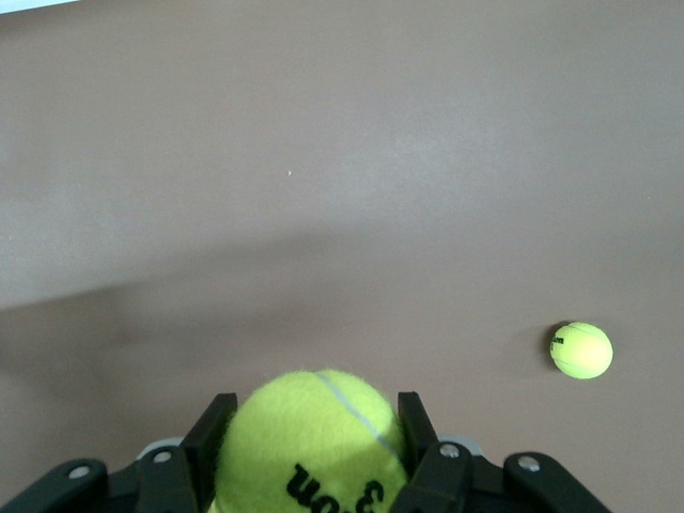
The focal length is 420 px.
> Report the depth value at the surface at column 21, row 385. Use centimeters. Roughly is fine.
It's 54 centimeters away.
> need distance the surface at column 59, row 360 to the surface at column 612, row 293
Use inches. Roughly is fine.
29 inches
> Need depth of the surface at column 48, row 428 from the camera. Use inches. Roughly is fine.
About 22 inches from the camera.
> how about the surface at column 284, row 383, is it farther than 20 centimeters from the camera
no
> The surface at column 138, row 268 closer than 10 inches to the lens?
no
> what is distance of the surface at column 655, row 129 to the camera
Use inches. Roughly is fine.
Its depth is about 20 inches.
